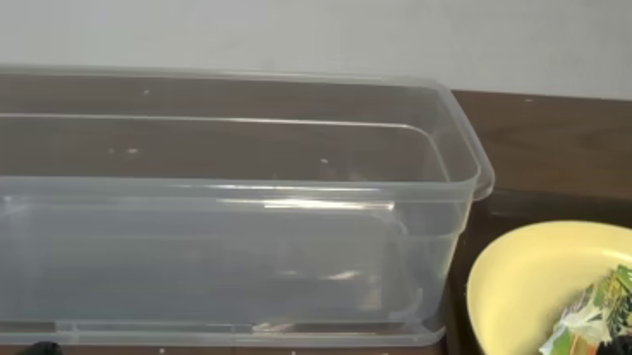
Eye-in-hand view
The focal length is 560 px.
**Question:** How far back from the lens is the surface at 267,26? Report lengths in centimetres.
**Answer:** Depth: 57.2 centimetres.

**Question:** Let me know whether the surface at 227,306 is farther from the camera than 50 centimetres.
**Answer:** no

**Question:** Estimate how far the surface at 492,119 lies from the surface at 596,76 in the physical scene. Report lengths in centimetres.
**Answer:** Roughly 14.6 centimetres.

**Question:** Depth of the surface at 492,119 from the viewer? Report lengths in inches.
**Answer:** 21.6 inches or so.

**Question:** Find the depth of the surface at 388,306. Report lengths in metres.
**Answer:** 0.306 metres, roughly.

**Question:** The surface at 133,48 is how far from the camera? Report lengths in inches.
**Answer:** It's about 23.2 inches away.

